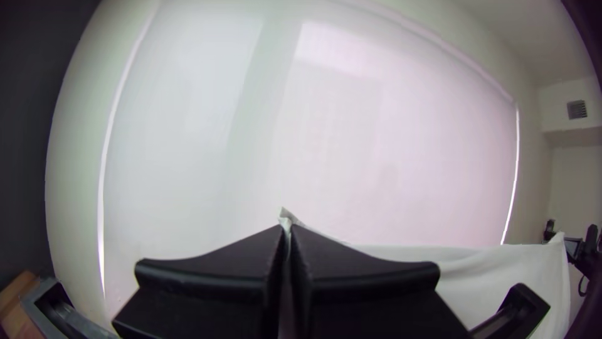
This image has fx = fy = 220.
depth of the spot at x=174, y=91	20.5 in.
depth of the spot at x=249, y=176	21.3 in.
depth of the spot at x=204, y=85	20.6 in.
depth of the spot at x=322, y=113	21.3 in.
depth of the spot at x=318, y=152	21.5 in.
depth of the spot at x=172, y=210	21.2 in.
